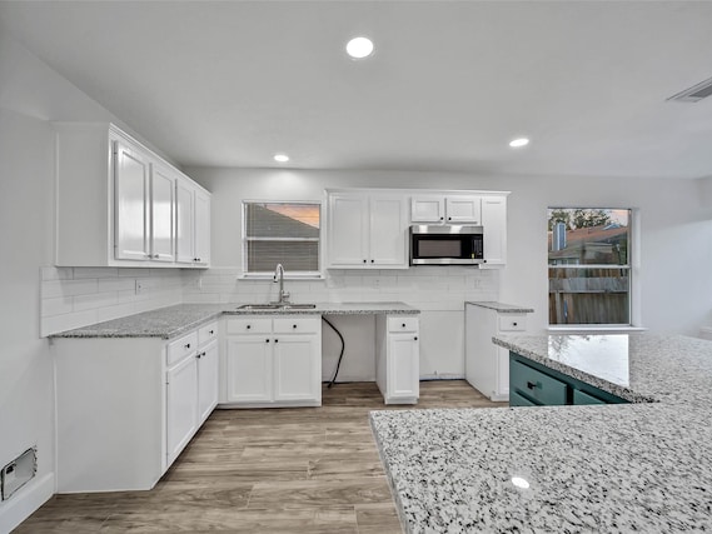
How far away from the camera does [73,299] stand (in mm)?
2028

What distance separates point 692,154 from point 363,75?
147 inches

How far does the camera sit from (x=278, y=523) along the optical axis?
175cm

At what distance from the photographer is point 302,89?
2.21m

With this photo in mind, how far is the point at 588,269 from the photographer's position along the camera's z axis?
4476 mm

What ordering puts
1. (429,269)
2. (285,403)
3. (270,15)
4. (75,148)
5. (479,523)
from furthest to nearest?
(429,269) > (285,403) > (75,148) > (270,15) > (479,523)

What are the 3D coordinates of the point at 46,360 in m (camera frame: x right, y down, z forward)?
(-1.76, 0.53, 1.85)

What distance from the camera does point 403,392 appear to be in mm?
3304

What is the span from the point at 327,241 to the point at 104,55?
7.90ft

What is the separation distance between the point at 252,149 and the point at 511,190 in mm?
3073

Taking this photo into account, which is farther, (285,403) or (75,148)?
(285,403)

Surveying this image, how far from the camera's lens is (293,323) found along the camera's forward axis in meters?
3.15

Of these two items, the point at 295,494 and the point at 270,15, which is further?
the point at 295,494

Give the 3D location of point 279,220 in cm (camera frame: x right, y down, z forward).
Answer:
(-91, -55, 396)

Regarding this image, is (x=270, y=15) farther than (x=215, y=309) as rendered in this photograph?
No

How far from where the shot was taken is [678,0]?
1568mm

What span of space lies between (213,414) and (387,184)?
3.06 meters

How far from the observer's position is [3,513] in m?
1.57

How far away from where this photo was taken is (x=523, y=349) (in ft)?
5.16

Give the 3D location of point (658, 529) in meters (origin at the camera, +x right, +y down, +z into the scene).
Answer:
(0.41, 0.36, 0.49)

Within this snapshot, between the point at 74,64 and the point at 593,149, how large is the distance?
4.24 meters

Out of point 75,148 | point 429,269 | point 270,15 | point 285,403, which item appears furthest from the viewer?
point 429,269

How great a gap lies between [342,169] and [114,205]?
2526 mm
